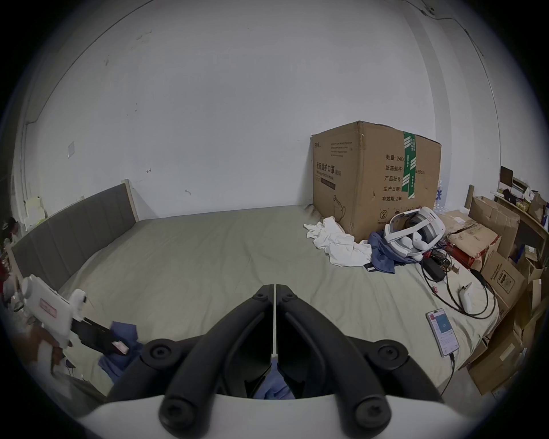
[request] what depth is the point at <219, 268> at
a) 549 millimeters
b) 366 millimeters
[reply] a
[request] which of the point at <348, 328> and the point at <307, 207> does the camera see from farther away
a) the point at <307, 207>
b) the point at <348, 328>
[reply] a
[request] Distance of the point at <403, 277> from the lens?
a) 202 millimeters
b) 98 millimeters
c) 418 millimeters
[reply] c
[request] How far back from the lens is the point at <237, 202>?
a) 1821 millimeters
b) 1163 millimeters
[reply] b
[request] Next, the distance between the point at <373, 151> and the point at <237, 202>.
a) 937 millimeters
b) 525 millimeters
c) 1672 millimeters
[reply] a
